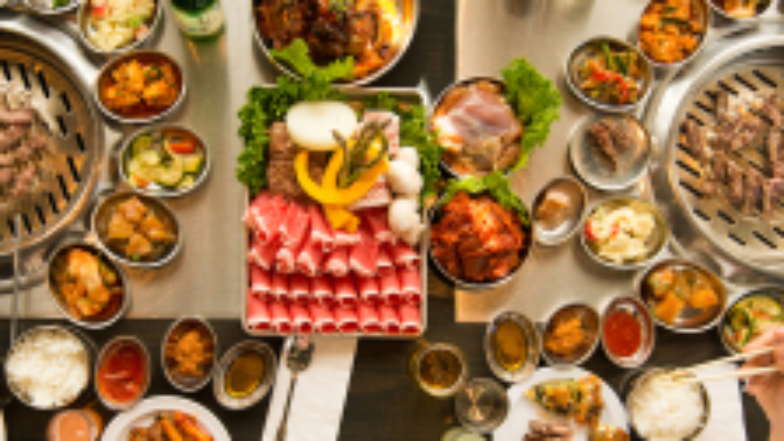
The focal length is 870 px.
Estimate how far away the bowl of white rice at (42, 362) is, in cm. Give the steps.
Opposite edges: (3, 366), (91, 366)
Actual size ≈ 23.5 cm
Size in the image = 91 - 3 = 88 px
Depth = focal length · actual size / size in the image = 870 · 23.5 / 88 = 232.3 cm
